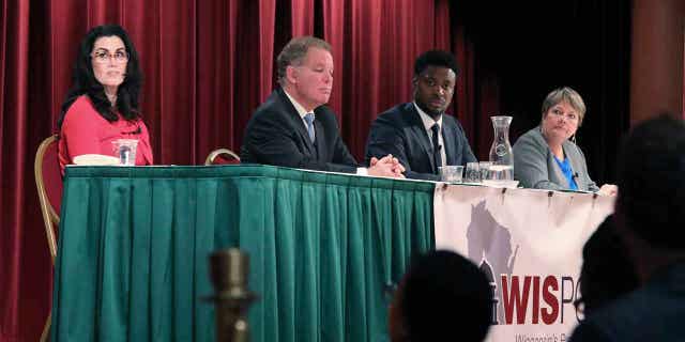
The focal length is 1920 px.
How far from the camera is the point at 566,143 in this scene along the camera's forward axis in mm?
10164

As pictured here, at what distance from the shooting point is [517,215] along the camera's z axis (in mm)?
7293

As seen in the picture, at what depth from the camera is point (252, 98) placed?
447 inches

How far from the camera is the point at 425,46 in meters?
14.0

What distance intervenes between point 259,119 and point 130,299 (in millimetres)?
2240

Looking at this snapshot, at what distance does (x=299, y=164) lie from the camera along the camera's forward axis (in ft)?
24.2

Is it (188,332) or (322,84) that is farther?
(322,84)

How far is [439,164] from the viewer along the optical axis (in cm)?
912

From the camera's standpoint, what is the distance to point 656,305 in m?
2.27

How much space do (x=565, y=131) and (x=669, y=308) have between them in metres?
7.64

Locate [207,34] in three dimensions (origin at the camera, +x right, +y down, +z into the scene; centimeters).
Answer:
(-78, -78, 1101)

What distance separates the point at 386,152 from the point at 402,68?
179 inches

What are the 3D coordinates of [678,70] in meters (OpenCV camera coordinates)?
(2.31, -0.70, 13.27)

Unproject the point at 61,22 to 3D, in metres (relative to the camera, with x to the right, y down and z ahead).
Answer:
(-1.40, -0.74, 9.56)

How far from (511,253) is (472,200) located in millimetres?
302

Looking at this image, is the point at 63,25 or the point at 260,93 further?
the point at 260,93

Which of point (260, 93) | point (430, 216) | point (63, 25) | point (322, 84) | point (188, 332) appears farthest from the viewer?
point (260, 93)

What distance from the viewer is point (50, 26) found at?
9.36 metres

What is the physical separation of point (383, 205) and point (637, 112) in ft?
24.1

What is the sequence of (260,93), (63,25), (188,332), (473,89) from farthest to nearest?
(473,89), (260,93), (63,25), (188,332)

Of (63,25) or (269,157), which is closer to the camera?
(269,157)

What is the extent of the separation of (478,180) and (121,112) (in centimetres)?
156

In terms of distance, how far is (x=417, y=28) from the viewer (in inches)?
549
